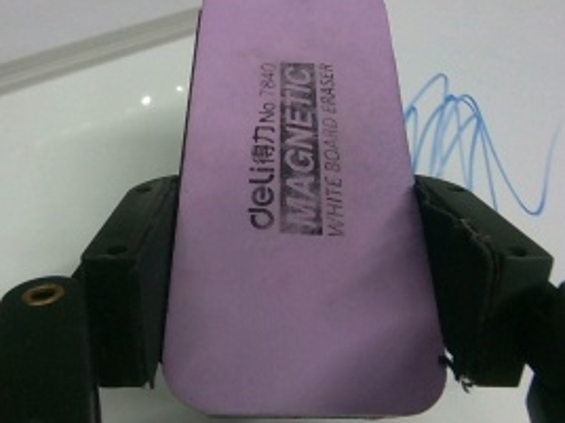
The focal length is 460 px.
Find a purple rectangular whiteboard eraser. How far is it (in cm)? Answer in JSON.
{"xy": [302, 337], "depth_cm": 7.8}
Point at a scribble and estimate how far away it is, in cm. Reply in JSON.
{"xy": [450, 142], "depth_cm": 20.7}
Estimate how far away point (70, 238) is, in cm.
16.0
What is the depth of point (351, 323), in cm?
7.9
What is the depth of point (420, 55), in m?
0.239
